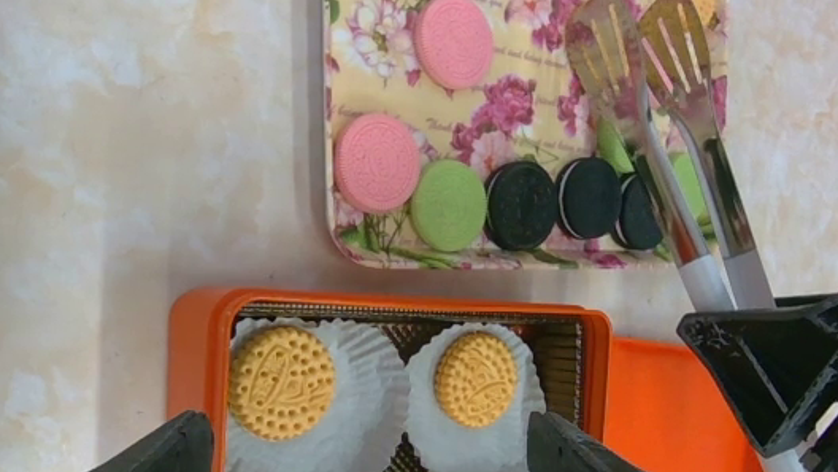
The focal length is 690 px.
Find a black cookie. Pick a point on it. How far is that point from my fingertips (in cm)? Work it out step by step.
Where the fingertips would meet: at (366, 426), depth ≈ 14.9 cm
Black cookie: at (521, 189), depth ≈ 35.5 cm
Ahead = object depth − fingertip depth = 35.5 − 14.9 = 20.6 cm
Right of the fingertips ≈ 8.0 cm
Down from the fingertips ≈ -9.5 cm
Distance = √(ahead² + right² + down²) = √(20.6² + 8.0² + (-9.5)²) = 24.1 cm
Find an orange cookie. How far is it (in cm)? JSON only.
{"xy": [283, 372], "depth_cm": 29.0}
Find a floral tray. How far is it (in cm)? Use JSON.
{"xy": [497, 123], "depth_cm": 35.8}
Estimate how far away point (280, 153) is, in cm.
30.0
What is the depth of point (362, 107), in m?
0.316
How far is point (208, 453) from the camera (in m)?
0.146
